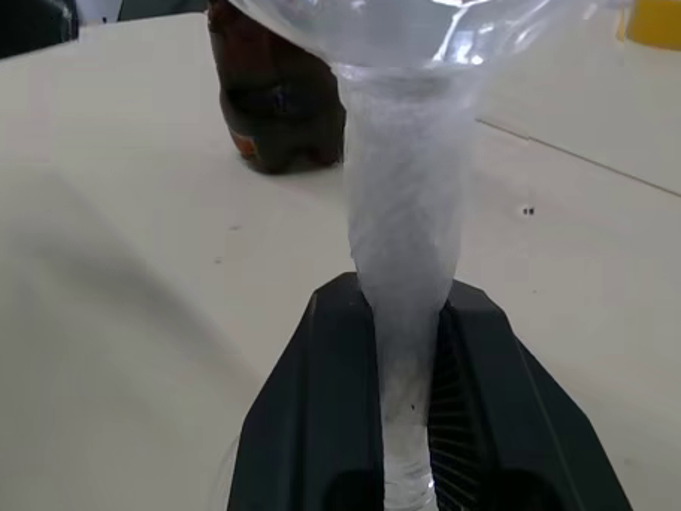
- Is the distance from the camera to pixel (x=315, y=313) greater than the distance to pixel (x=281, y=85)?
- No.
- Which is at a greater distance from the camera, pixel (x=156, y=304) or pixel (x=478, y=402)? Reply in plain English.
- pixel (x=156, y=304)
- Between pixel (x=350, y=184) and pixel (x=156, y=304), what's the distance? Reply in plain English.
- Approximately 15.2 centimeters.
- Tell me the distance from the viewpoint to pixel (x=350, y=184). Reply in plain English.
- That's 7.8 centimeters.
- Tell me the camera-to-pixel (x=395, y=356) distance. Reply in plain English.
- The depth is 8.1 centimeters.
